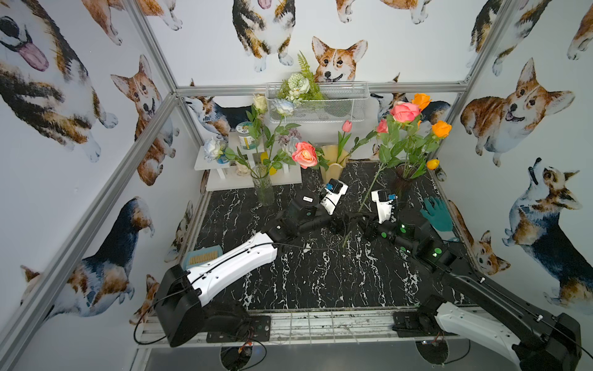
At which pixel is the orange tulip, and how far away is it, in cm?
(432, 164), 80.7 cm
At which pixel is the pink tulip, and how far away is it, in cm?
(346, 126), 90.5 cm
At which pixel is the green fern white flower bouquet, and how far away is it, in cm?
(301, 86), 78.9 cm
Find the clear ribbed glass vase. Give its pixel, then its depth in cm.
(265, 194), 101.1 cm
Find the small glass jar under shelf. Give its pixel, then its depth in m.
(241, 170), 1.180 m
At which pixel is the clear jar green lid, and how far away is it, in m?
(246, 140), 0.934 m
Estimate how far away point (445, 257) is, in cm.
53.9
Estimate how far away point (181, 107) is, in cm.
97.8
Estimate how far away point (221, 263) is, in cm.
46.4
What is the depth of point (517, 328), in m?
0.437
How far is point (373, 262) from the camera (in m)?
0.894
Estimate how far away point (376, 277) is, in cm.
86.2
